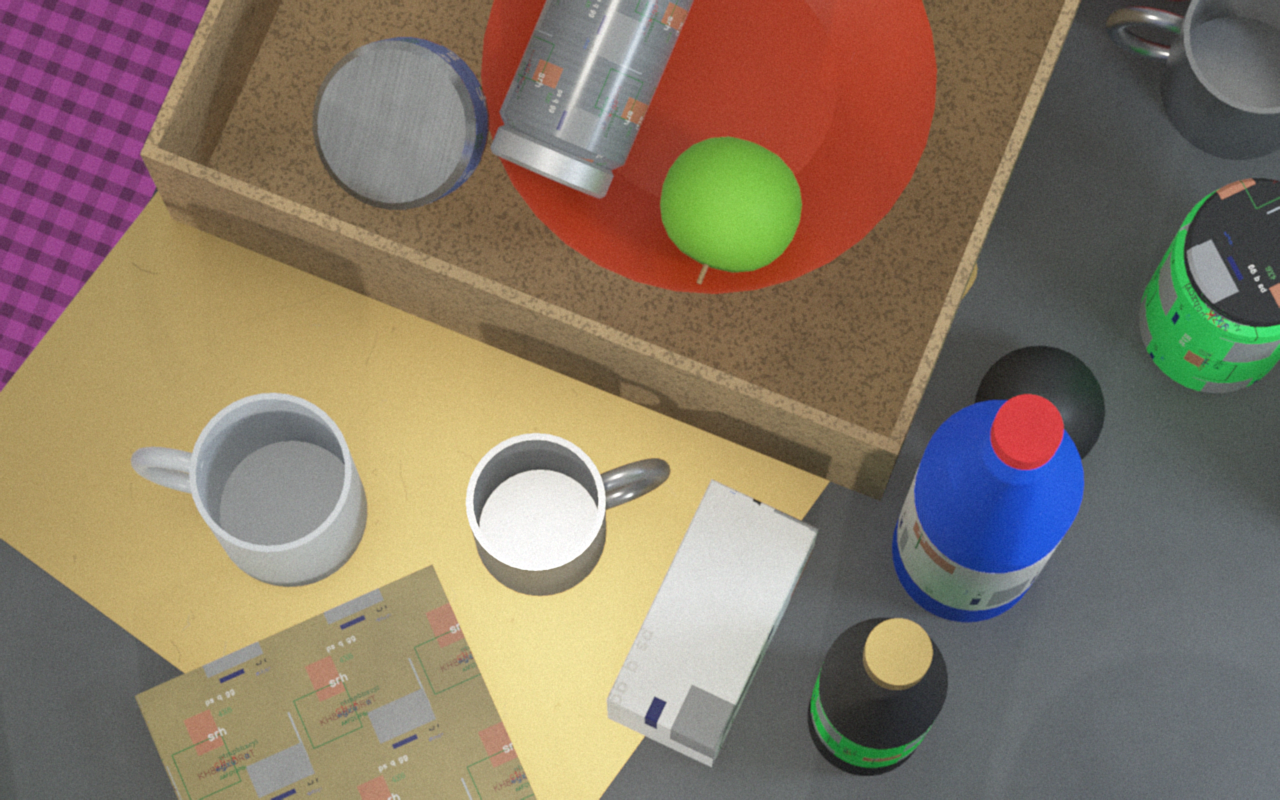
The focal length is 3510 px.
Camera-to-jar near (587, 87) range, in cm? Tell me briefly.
Close to 171 centimetres.
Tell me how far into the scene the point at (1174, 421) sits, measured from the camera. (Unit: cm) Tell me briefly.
About 182 centimetres from the camera.
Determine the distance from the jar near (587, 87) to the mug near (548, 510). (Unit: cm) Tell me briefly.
~23 centimetres
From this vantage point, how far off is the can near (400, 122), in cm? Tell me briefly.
Roughly 175 centimetres.
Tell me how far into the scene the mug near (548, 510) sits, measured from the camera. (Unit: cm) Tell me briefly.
181 centimetres from the camera.
